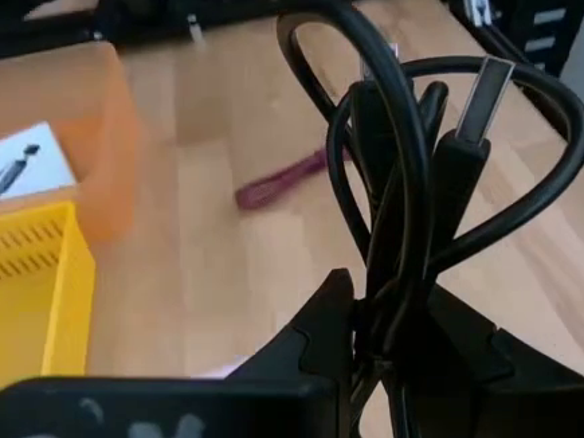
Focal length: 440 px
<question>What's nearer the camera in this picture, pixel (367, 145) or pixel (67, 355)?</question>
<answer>pixel (367, 145)</answer>
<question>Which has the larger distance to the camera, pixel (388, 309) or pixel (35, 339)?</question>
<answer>pixel (35, 339)</answer>
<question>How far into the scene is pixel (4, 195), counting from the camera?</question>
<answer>~0.358 meters</answer>
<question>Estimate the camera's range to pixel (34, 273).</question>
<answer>~0.319 meters</answer>
